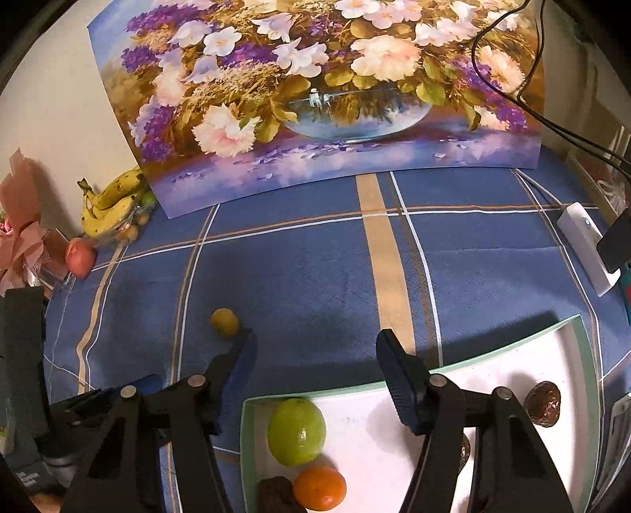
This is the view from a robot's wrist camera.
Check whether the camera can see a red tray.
no
